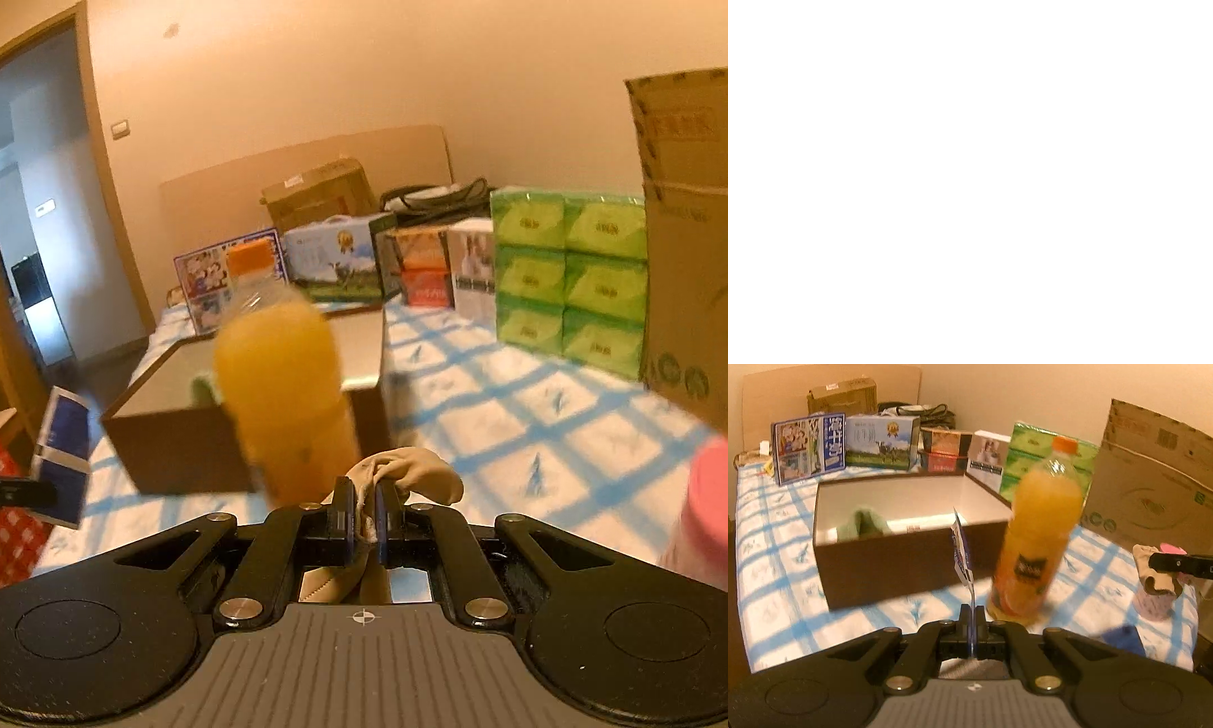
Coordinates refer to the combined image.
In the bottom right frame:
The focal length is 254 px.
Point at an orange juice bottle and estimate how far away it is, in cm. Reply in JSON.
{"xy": [1038, 544], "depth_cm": 29.8}
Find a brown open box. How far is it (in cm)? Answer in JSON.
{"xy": [899, 554], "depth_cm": 33.1}
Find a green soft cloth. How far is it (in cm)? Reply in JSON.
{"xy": [862, 523], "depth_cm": 42.5}
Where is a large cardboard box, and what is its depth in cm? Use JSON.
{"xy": [1160, 483], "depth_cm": 51.1}
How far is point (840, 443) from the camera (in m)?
0.79
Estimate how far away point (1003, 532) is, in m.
0.41
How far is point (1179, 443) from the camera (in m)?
0.43
